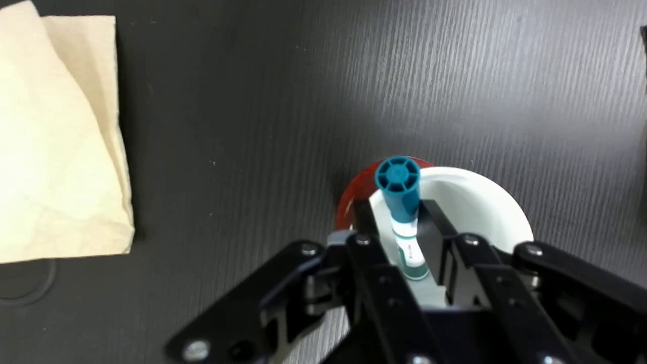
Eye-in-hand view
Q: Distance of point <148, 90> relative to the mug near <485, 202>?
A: Estimated: 22.6 centimetres.
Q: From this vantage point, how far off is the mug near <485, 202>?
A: 18.0 centimetres.
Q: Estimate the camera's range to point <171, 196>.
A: It's about 26.7 centimetres away.
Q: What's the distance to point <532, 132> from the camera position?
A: It's roughly 26.5 centimetres from the lens.
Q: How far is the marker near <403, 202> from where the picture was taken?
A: Its depth is about 15.4 centimetres.
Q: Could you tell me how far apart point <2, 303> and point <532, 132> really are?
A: They're about 40.6 centimetres apart.
